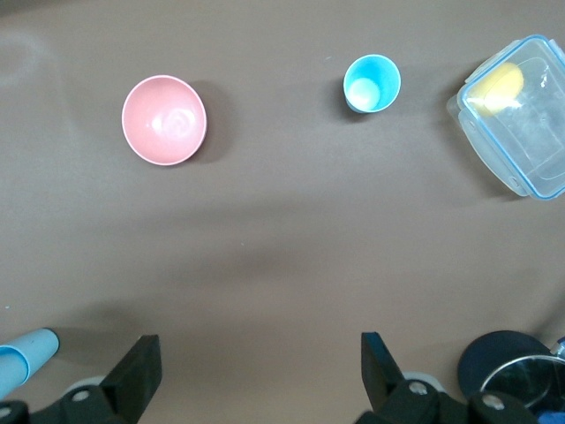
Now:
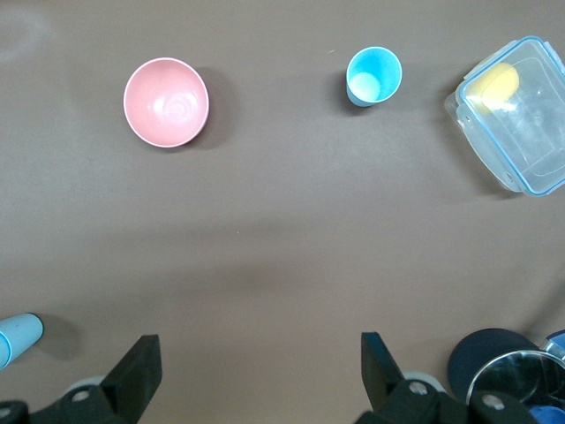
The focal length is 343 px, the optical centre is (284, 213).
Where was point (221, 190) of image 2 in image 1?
[223, 203]
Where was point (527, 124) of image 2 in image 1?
[532, 127]
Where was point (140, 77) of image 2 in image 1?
[137, 95]
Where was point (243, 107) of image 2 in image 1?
[241, 119]
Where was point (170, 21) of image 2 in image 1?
[164, 36]
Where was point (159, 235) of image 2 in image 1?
[165, 250]
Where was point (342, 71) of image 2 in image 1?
[341, 79]
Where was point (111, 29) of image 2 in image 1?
[106, 47]
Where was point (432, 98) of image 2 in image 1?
[433, 101]
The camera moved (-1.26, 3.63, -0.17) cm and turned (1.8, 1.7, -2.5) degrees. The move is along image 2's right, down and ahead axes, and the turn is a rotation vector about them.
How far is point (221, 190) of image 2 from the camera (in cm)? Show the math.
Same point in image 1: (223, 203)
Lens distortion: small
Corrected for the turn = (223, 203) rotated by (-1.8, -1.7, 2.5) degrees = (213, 211)
Parallax in y = 211 - 190 = 21 px
Pixels from centre = 211 - 213 = -2 px
Depth = (focal length * move down - pixels from centre * move ahead) / parallax = (343 * 3.63 - (-2) * (-0.17)) / 21 = (1245.09 - 0.34) / 21 = 1244.75 / 21 = 59.3 cm
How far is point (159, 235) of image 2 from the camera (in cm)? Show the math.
Same point in image 1: (165, 250)
Lens distortion: small
Corrected for the turn = (165, 250) rotated by (-1.8, -1.7, 2.5) degrees = (151, 256)
Parallax in y = 256 - 235 = 21 px
Pixels from centre = 256 - 213 = 43 px
Depth = (focal length * move down - pixels from centre * move ahead) / parallax = (343 * 3.63 - 43 * (-0.17)) / 21 = (1245.09 - (-7.31)) / 21 = 1252.4 / 21 = 59.6 cm
